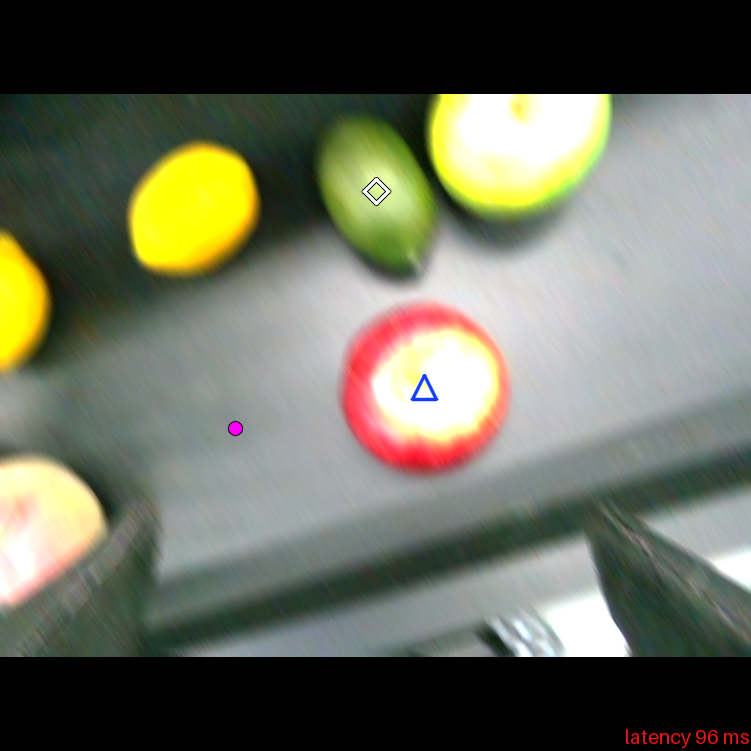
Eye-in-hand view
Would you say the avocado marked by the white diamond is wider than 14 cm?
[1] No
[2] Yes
[1] No

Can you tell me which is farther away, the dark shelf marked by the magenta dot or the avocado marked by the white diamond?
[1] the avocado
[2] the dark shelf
[2] the dark shelf

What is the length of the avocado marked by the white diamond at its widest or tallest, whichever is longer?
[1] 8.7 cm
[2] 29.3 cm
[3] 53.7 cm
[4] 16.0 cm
[1] 8.7 cm

